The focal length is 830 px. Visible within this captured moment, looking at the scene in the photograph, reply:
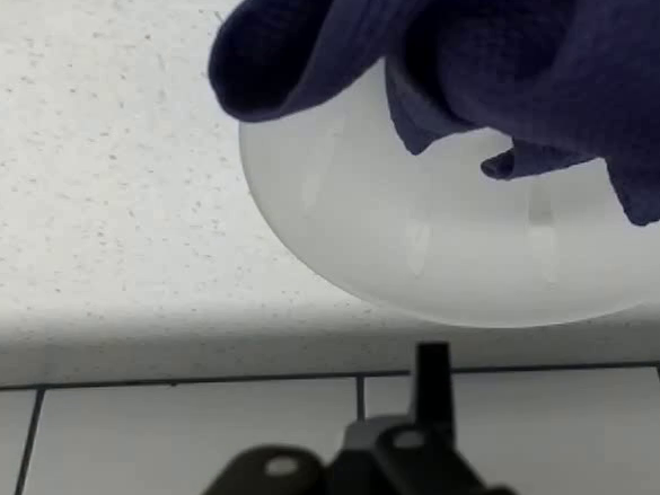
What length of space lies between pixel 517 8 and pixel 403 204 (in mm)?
143

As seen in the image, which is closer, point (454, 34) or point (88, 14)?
point (454, 34)

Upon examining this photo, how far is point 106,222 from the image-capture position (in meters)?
0.416

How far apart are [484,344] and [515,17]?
332 millimetres

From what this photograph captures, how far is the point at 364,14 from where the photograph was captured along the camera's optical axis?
0.195 meters

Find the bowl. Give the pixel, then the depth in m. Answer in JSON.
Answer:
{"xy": [493, 263], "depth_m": 0.351}

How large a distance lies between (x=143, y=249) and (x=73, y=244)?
33 mm

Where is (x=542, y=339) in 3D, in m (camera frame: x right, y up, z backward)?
(0.133, -0.058, -0.504)

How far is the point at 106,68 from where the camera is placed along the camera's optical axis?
34.4 centimetres

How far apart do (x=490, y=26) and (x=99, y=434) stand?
398 mm

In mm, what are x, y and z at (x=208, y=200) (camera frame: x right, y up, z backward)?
(-56, 22, -402)

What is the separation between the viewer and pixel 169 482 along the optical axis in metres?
0.490

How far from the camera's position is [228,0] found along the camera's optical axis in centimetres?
31.6

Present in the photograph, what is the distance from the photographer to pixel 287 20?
20.3 centimetres

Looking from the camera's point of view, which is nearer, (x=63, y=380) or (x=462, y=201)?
(x=462, y=201)

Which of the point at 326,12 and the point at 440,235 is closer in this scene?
the point at 326,12

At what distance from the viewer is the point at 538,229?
1.171 feet

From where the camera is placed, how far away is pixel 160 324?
487mm
